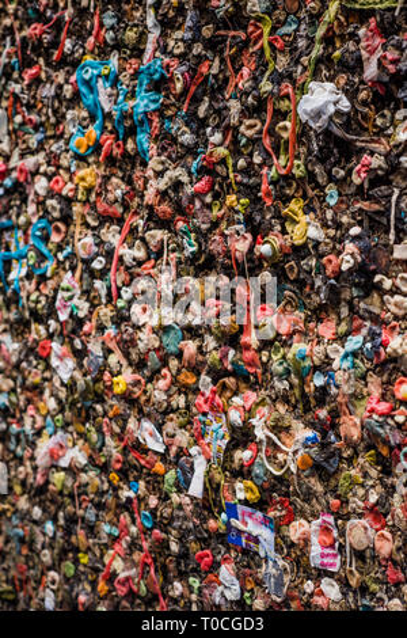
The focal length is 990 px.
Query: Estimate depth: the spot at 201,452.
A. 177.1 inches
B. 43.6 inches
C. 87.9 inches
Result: B. 43.6 inches
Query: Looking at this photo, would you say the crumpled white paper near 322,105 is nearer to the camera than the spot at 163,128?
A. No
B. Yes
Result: B. Yes
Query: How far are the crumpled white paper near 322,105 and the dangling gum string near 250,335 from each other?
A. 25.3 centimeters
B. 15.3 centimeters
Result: A. 25.3 centimeters
